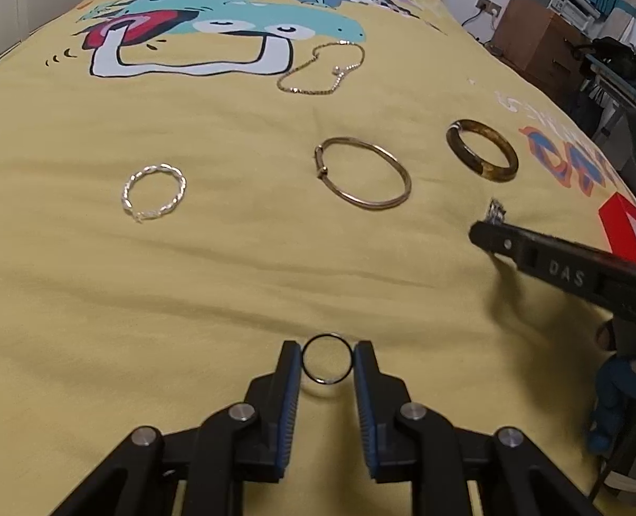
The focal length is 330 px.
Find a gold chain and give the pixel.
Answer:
(322, 68)

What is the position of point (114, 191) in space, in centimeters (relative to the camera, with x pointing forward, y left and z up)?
(16.1, 11.9, 4.0)

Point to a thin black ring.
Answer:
(326, 359)

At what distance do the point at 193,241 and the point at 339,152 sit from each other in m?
0.117

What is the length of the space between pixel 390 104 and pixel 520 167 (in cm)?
14.4

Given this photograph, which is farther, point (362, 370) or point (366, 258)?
point (366, 258)

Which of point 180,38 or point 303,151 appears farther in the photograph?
point 180,38

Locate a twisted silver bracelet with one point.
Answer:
[153,192]

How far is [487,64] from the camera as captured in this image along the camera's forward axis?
60.6 centimetres

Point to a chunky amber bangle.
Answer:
[482,151]

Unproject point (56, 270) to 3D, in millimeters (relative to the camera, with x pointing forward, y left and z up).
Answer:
(127, 135, -5)

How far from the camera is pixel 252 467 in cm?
6.2

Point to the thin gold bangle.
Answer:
(362,172)

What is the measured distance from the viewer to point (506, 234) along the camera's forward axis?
172mm

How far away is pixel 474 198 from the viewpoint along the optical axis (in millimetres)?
219

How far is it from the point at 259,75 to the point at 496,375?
0.295m

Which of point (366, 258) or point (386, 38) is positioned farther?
point (386, 38)

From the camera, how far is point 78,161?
0.553ft

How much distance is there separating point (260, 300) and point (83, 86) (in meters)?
0.295

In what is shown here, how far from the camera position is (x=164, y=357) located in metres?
0.120

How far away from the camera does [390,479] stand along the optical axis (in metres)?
0.061

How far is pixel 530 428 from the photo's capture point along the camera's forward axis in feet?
0.408
